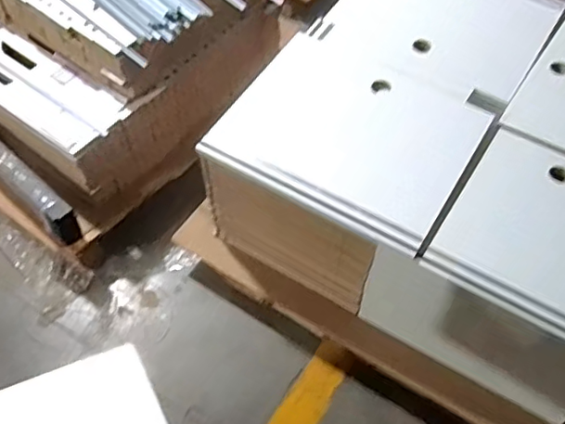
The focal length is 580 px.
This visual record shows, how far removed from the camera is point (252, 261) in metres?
1.69

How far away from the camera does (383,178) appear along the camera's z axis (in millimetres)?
1370

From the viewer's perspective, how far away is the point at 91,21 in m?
1.60

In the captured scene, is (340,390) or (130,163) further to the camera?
(130,163)

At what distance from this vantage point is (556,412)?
4.394 feet

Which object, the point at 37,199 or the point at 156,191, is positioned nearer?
the point at 37,199

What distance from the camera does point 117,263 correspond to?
5.990 ft

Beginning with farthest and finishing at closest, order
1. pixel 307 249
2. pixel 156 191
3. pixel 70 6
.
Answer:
pixel 156 191, pixel 70 6, pixel 307 249

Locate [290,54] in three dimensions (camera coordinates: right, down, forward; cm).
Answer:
(2.3, -40.5, 154.0)

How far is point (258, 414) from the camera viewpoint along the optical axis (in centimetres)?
154.9

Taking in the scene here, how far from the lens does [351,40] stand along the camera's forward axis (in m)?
1.64

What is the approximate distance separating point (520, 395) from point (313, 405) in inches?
21.18

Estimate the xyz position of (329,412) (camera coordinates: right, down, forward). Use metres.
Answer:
(0.130, 0.550, 1.535)

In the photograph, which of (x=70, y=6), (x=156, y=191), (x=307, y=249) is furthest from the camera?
(x=156, y=191)

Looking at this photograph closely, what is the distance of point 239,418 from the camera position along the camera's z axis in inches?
60.87

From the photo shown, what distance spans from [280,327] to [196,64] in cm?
83.0

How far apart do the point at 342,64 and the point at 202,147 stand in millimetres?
454

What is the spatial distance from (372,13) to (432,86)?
32.8cm

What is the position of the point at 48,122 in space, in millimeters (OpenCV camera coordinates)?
(-644, -244, 1640)

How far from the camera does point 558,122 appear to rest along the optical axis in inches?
61.06

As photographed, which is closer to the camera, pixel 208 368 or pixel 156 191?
pixel 208 368

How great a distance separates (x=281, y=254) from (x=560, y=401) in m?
0.78

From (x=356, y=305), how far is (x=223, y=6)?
94.7 centimetres
